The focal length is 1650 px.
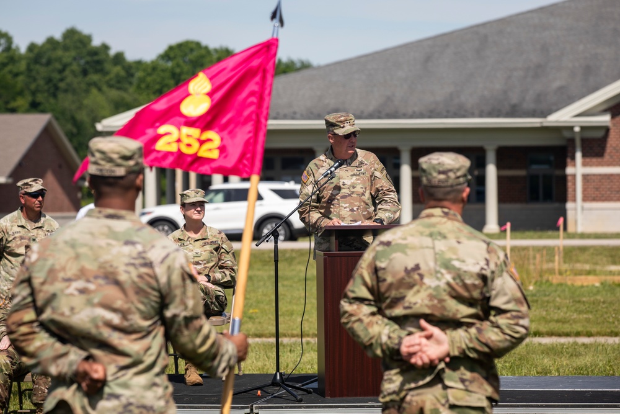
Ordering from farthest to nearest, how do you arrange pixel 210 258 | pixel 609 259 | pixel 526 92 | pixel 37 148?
pixel 37 148, pixel 526 92, pixel 609 259, pixel 210 258

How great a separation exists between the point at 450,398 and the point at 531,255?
26.8 m

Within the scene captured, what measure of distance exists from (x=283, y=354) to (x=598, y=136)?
35.9 m

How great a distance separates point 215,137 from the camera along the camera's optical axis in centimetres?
991

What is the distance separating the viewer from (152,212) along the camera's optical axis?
4791cm

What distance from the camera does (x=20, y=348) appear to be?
7098mm

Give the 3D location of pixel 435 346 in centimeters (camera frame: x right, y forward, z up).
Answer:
(55, 720, -60)

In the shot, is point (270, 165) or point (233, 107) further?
point (270, 165)

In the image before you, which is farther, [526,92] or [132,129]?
[526,92]

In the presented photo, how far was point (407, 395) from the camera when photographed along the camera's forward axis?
7418 millimetres

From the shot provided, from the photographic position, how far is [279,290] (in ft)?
102

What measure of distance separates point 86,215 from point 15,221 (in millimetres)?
8563

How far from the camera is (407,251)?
7.34 metres

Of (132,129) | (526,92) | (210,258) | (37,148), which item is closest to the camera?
(132,129)

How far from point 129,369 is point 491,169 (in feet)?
162

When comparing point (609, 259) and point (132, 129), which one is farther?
point (609, 259)

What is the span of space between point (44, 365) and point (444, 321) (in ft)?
5.83

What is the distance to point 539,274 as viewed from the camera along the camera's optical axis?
32.7 metres

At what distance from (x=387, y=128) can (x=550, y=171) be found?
692 centimetres

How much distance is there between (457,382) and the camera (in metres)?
7.33

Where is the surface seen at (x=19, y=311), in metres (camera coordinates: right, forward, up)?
(-1.25, 7.09, -0.45)

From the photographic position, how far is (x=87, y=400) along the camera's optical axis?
689cm

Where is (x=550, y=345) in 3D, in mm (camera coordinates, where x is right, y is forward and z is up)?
(3000, 20656, -1727)
